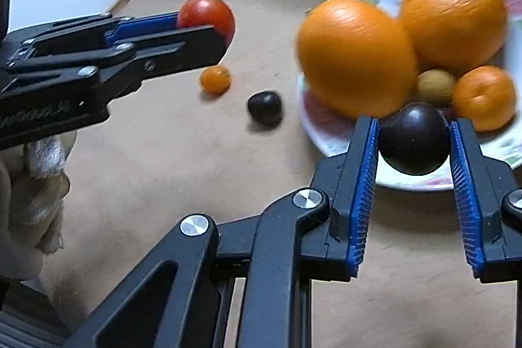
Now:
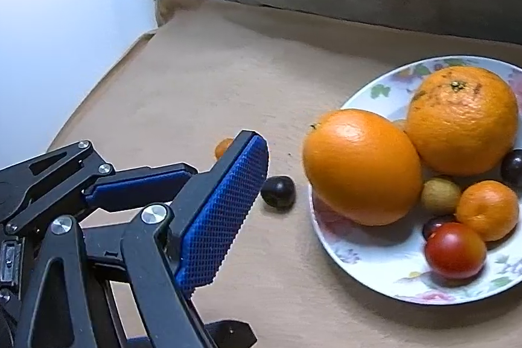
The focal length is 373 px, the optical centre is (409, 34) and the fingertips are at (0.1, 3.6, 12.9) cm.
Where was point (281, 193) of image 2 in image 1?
[268, 106]
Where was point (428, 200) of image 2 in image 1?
[423, 89]
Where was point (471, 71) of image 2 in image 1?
out of view
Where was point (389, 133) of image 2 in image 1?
[383, 19]
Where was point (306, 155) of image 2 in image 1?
[301, 40]
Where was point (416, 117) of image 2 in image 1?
[409, 8]
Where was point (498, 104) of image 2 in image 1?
out of view
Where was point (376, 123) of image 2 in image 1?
[369, 8]
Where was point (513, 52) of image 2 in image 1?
out of view
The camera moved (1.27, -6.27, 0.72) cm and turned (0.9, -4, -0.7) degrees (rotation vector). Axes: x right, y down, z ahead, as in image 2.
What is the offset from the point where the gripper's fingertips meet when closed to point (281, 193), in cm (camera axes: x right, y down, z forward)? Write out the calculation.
Match in image 1: (268, 106)
Lens distortion: too large to triangulate
Estimated depth ≈ 23.9 cm
Right of the camera ≈ -9.2 cm
Down from the camera ≈ 11.5 cm
Offset = (right, down, depth) − fingertips = (-9.2, 11.5, 23.9) − (0.1, 3.6, 12.9) = (-9.3, 7.9, 11.0) cm
Between the fingers? no
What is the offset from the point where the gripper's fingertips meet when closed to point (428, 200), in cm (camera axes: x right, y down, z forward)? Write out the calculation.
Match in image 1: (423, 89)
Lens distortion: too large to triangulate
Estimated depth ≈ 20.6 cm
Right of the camera ≈ 1.1 cm
Down from the camera ≈ 9.9 cm
Offset = (right, down, depth) − fingertips = (1.1, 9.9, 20.6) − (0.1, 3.6, 12.9) = (1.0, 6.3, 7.7) cm
Between the fingers? no
